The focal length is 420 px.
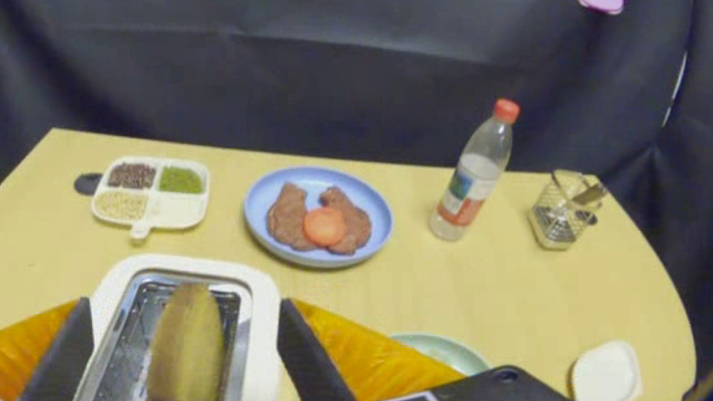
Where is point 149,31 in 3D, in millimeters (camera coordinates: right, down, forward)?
(-345, -334, 599)

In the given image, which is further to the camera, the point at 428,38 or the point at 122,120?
the point at 428,38

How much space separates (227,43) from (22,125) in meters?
0.459

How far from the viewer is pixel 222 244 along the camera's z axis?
0.503 metres

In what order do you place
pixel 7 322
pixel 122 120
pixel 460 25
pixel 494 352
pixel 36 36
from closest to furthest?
pixel 7 322, pixel 494 352, pixel 36 36, pixel 122 120, pixel 460 25

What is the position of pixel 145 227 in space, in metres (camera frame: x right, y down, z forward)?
(-0.249, 0.044, 0.459)

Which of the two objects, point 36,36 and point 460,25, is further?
point 460,25

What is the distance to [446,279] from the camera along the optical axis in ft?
1.823

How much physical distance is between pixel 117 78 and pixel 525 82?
2.843 ft

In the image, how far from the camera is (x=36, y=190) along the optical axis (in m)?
0.461

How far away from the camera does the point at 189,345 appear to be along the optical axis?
0.552ft

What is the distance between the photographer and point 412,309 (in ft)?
1.629

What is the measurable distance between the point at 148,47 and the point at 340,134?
41.8 centimetres

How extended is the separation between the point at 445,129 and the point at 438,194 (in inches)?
9.06

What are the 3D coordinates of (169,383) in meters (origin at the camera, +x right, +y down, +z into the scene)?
(-0.068, 0.093, 0.149)

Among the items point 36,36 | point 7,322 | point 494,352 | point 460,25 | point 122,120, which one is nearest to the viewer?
point 7,322

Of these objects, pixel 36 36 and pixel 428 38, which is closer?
pixel 36 36

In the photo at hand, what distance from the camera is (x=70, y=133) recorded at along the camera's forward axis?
0.592 meters

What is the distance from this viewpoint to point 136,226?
0.455 meters

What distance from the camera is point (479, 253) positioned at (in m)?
0.618

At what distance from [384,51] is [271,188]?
14.98 inches

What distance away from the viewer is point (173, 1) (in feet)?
1.909

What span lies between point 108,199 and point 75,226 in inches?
2.44
